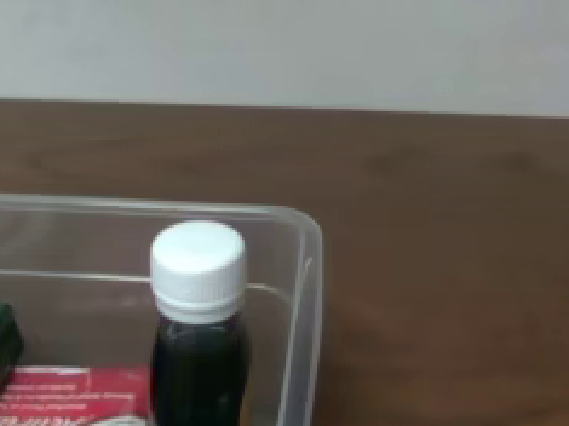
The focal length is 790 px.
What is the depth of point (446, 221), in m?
0.474
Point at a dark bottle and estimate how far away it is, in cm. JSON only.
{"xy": [202, 364], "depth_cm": 24.8}
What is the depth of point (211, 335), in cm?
24.4
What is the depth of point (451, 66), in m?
0.578
